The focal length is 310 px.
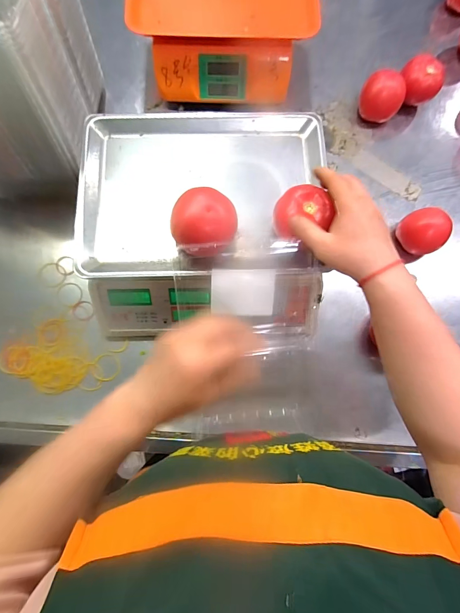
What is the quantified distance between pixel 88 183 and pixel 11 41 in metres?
0.151

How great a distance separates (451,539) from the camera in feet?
0.653

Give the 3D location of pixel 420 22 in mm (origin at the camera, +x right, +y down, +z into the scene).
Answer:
(390, -582, 637)

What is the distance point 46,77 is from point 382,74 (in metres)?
0.519

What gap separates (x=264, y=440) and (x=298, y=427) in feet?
0.602

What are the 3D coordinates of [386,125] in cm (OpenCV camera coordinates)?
(29.5, -34.2, 58.7)

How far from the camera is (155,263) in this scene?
41.0 centimetres

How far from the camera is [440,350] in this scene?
0.287 metres

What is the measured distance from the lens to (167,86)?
537 mm

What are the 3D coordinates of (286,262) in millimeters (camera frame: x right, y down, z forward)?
(78, -61, 428)

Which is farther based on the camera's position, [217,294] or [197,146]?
[197,146]

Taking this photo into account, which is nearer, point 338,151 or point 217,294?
point 217,294

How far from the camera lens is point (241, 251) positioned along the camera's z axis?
42.7cm

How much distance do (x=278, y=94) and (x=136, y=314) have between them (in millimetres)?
455

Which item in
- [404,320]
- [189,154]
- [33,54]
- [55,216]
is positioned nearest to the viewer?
[404,320]

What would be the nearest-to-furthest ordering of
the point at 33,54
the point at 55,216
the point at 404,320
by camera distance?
1. the point at 404,320
2. the point at 33,54
3. the point at 55,216

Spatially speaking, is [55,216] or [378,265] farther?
[55,216]

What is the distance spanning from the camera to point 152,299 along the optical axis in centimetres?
44.4

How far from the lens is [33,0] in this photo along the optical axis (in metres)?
0.353

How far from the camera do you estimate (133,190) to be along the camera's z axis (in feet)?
1.422

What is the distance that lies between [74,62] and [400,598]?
66.7 cm

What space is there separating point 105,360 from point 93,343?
0.110 feet

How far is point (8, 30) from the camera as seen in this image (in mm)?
312
